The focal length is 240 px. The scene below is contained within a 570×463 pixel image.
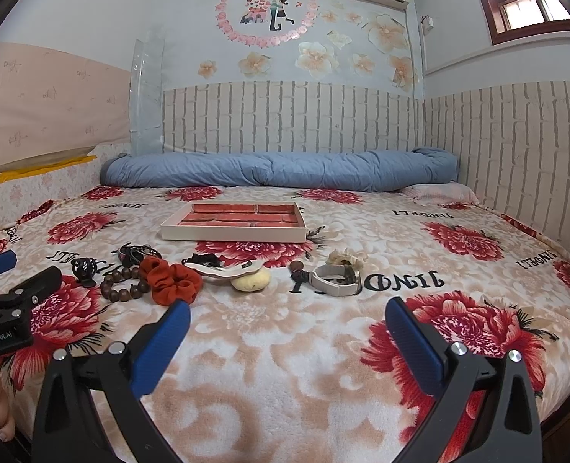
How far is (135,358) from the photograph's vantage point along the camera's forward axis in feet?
0.200

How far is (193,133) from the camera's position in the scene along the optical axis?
4.584ft

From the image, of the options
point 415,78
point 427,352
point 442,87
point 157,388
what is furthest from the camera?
point 415,78

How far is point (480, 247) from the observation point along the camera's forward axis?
0.496 metres

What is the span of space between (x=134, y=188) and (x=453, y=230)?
4.856ft

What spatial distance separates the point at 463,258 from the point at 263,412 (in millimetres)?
527

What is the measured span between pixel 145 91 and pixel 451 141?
6.720 feet

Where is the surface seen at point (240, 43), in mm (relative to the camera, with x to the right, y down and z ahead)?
(-295, -1243, 1174)

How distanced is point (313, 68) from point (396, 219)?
1170mm

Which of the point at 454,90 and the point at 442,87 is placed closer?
the point at 454,90

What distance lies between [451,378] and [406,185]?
1162 mm

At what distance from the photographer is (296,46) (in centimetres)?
118.9

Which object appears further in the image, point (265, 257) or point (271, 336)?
point (265, 257)

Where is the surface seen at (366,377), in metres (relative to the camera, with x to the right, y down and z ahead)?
(0.077, 0.138, 0.183)

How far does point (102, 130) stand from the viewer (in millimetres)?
987

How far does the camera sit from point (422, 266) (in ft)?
1.351

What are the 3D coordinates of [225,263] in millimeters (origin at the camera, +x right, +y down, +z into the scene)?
(-110, 58, 424)

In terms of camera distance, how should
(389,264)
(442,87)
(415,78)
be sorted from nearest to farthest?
1. (389,264)
2. (442,87)
3. (415,78)

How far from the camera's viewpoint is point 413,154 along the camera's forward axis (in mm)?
1070

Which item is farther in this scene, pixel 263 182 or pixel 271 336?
pixel 263 182

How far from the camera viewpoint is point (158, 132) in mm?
1370

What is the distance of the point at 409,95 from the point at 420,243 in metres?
1.355

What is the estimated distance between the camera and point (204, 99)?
4.321ft
